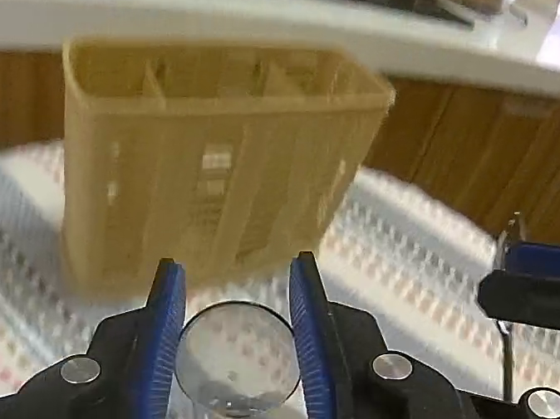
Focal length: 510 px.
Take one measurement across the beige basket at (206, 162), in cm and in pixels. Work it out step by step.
Real span ≈ 15.5 cm
Edge pixels: (227, 282), (229, 40)
Apparent span = sqrt((229 - 227)^2 + (282 - 40)^2) = 242 px
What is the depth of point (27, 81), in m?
0.452
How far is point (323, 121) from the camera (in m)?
0.275
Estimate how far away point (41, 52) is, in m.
0.437
